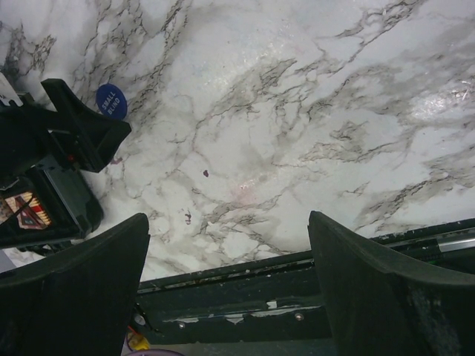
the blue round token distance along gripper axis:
236 millimeters
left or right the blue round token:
left
